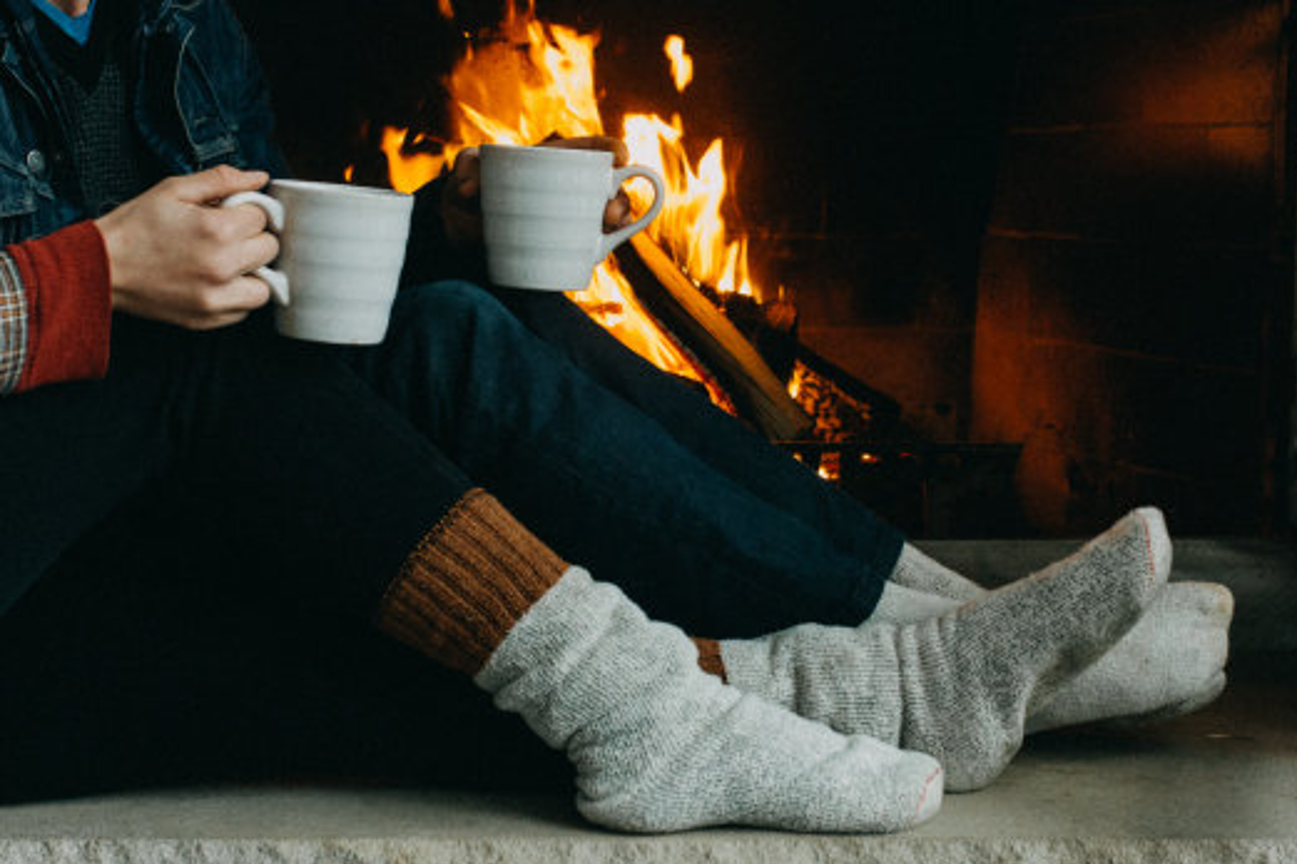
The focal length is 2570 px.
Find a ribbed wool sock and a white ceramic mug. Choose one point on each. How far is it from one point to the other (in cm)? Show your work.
Ribbed wool sock: pixel (633, 695), depth: about 154.2 cm
White ceramic mug: pixel (332, 257), depth: about 150.5 cm
Gap across the image: about 31.2 cm
Depth gap = 154.2 - 150.5 = 3.7 cm
Straight-line distance = sqrt(gap across the image^2 + depth gap^2) = sqrt(31.2^2 + 3.7^2) = 31.4 cm
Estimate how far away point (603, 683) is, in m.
1.536
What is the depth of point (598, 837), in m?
1.581
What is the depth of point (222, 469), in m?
1.542
